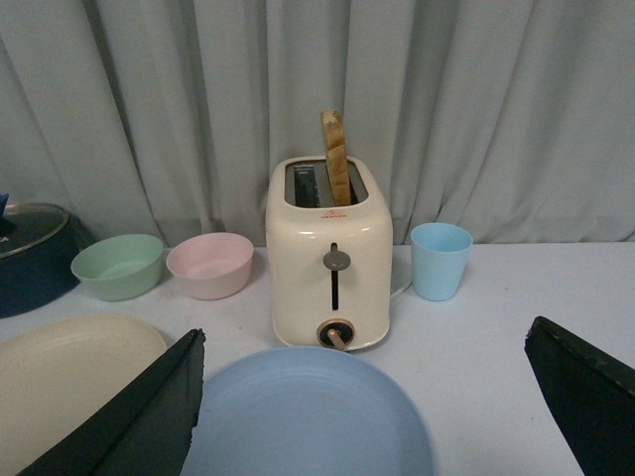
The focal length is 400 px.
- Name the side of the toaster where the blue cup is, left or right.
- Right.
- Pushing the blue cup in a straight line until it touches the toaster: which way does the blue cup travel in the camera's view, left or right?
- Left.
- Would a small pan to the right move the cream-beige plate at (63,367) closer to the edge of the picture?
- Yes.
